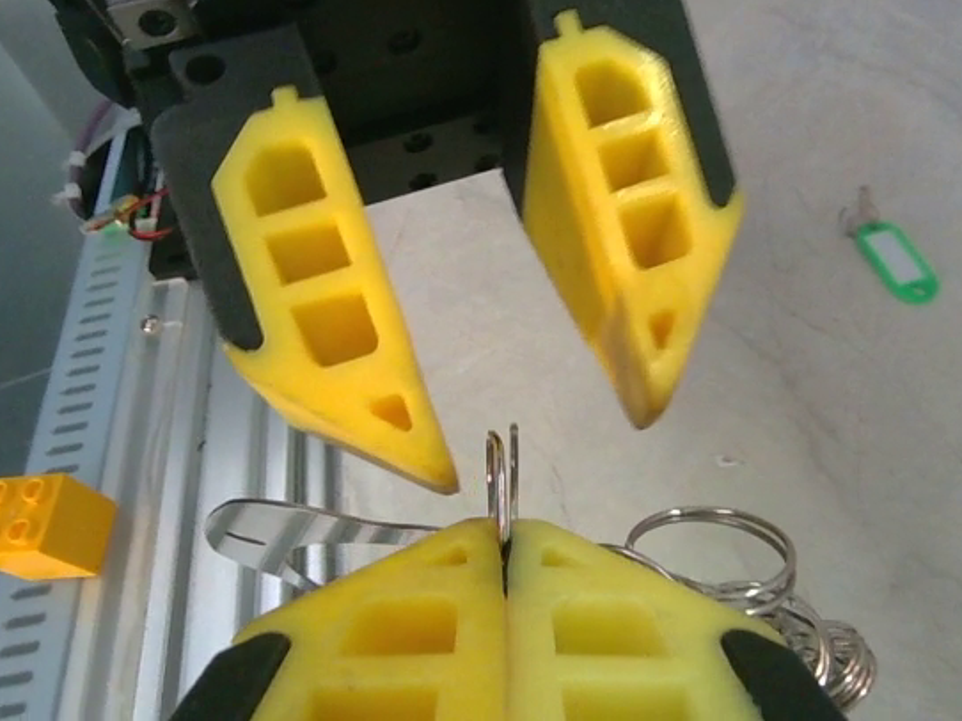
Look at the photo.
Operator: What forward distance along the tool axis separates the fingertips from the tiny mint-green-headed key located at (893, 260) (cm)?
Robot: ~23.9 cm.
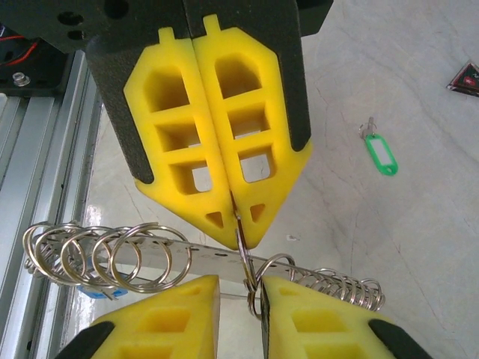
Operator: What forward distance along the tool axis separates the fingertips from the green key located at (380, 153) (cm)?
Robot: ~20.5 cm.
